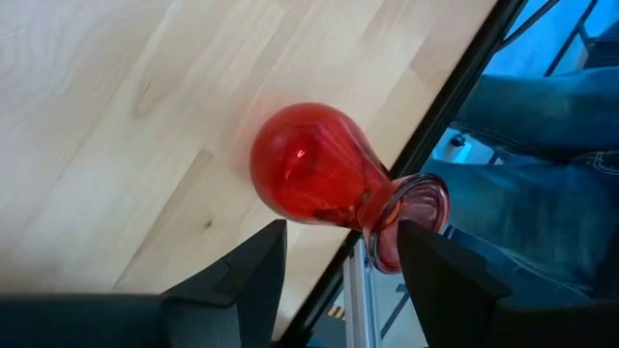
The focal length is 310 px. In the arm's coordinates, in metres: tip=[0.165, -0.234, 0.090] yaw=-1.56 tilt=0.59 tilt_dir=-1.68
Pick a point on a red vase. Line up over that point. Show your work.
Red vase: at (323, 184)
Going straight down, the gripper lands at: (238, 155)
Gap right in the picture: about 0.014 m
Gap up in the picture: about 0.003 m
Picture right, in the arm's axes = (cos(yaw), sin(yaw)) = (cos(-1.56), sin(-1.56)) = (0.011, -1.000)
Picture up, in the arm's axes = (-sin(yaw), cos(yaw)) = (1.000, 0.011)
Move = gap right * picture right + gap up * picture up = 0.014 * (0.011, -1.000) + 0.003 * (1.000, 0.011) = (0.003, -0.014) m
Target = tip + move = (0.165, -0.234) + (0.003, -0.014) = (0.168, -0.248) m
Length of the move = sqrt(0.003^2 + (-0.014)^2) = 0.014 m
Lined up already (within 0.02 m)? 0.014 < 0.02, so yes
